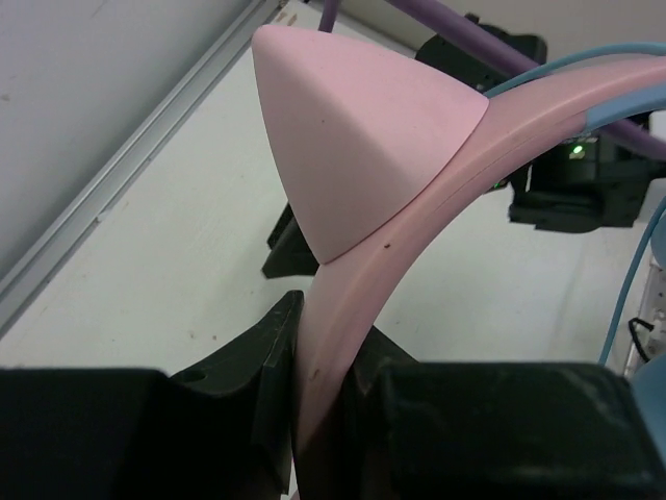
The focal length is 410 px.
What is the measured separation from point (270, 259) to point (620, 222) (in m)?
0.249

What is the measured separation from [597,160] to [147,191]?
0.507m

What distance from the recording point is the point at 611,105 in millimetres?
72

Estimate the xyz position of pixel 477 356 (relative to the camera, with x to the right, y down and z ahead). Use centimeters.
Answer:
(18.2, 13.0, 52.2)

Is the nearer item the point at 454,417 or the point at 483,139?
the point at 454,417

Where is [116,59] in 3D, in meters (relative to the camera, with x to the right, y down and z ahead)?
(-0.277, -0.246, 0.506)

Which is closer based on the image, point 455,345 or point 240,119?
point 455,345

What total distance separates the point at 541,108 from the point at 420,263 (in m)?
0.488

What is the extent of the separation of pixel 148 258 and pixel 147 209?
0.223 feet

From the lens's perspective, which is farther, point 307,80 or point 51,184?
point 51,184

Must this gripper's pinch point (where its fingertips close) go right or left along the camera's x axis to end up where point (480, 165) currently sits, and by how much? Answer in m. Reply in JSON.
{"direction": "right", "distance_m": 0.032}

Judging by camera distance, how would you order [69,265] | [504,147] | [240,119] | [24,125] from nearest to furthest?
1. [504,147]
2. [24,125]
3. [69,265]
4. [240,119]

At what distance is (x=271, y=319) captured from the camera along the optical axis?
0.113 meters

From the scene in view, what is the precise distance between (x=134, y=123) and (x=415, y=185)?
0.624 meters

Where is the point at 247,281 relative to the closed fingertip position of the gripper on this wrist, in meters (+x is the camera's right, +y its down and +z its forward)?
(-0.107, 0.017, 0.368)

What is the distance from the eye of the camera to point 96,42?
46.9 cm

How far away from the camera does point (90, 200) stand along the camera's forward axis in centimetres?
54.0

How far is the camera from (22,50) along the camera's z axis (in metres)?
0.401

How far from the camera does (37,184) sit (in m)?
0.493

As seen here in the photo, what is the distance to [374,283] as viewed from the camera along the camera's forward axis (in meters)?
0.080

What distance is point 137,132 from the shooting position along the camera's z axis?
22.85 inches

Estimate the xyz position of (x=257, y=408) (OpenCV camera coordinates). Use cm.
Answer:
(-1.2, 2.4, 6.4)

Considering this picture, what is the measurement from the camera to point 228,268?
1.705ft

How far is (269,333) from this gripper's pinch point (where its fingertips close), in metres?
0.050

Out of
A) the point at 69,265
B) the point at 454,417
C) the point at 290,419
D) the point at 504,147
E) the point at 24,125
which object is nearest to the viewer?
the point at 454,417

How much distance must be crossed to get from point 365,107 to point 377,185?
1.6 centimetres

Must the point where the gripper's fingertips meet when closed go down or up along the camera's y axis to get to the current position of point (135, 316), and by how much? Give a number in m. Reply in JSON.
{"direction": "down", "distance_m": 0.057}
